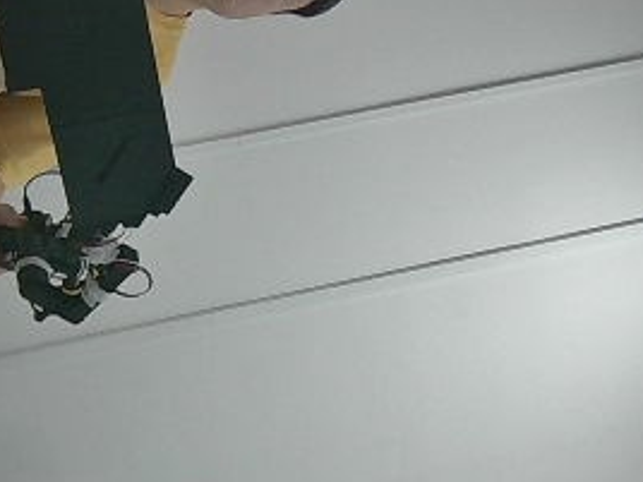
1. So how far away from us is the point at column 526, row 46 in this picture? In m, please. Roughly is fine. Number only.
2.6
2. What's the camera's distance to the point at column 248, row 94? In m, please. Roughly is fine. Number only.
2.5
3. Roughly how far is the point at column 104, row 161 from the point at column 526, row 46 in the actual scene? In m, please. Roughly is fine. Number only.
1.6
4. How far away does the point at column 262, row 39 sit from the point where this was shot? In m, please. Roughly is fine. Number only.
2.5
